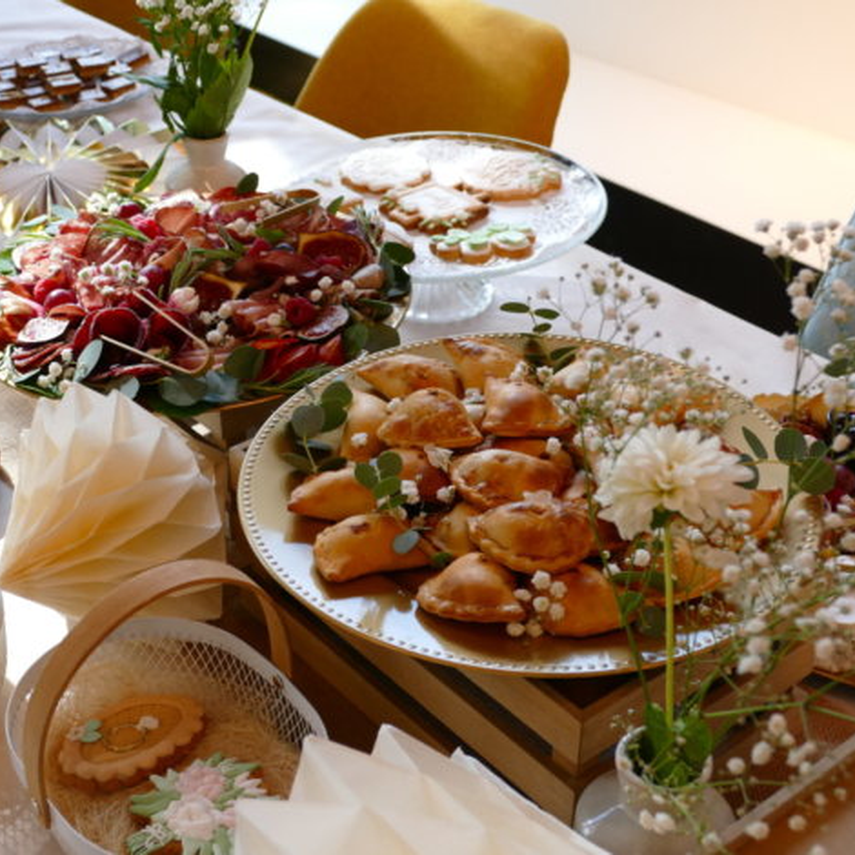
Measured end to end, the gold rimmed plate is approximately 0.32 m.
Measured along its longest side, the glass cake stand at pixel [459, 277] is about 0.25 m.
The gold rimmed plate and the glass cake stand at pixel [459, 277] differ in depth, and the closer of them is the gold rimmed plate.
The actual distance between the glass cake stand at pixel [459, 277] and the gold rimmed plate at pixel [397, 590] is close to 0.41 m.
